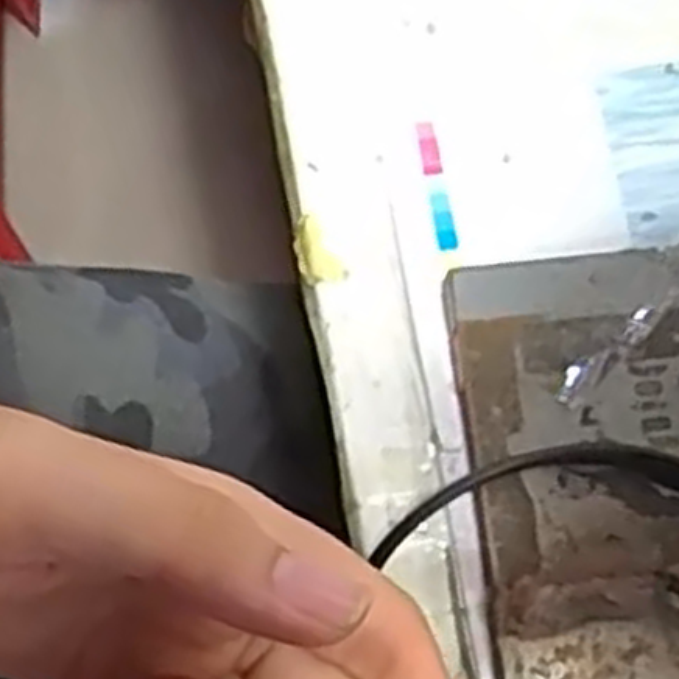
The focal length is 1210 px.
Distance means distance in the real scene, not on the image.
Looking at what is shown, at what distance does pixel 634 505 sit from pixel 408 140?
0.103 m

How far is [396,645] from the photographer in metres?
0.197

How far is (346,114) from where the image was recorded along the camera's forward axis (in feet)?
0.980

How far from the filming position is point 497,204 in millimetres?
291

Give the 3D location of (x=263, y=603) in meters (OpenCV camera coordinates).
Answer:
(-0.010, 0.036, 0.163)

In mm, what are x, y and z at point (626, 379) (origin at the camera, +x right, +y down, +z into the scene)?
(62, 9, 264)

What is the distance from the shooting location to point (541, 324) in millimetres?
268

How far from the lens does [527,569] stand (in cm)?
24.9

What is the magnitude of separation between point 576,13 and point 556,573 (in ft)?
0.473

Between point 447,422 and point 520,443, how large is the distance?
0.065 ft

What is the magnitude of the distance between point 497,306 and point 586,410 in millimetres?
30

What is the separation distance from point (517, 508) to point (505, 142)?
0.092 metres

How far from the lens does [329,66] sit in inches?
12.04

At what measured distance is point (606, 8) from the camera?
312 millimetres

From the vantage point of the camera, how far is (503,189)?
29.3cm

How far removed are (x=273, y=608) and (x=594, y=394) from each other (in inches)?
4.75

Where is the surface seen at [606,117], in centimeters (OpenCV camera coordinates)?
(6.4, -5.3, 30.0)

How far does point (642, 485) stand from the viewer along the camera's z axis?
10.04 inches
